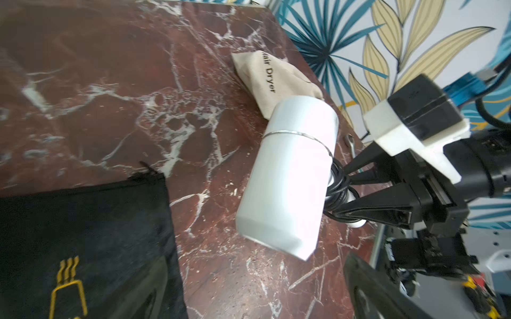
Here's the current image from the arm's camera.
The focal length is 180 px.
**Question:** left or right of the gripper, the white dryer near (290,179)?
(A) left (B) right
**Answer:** B

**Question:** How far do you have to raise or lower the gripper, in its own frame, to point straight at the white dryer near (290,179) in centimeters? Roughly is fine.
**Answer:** Up: 2 centimetres

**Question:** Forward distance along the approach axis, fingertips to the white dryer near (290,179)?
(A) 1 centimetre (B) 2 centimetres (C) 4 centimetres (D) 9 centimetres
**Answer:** C

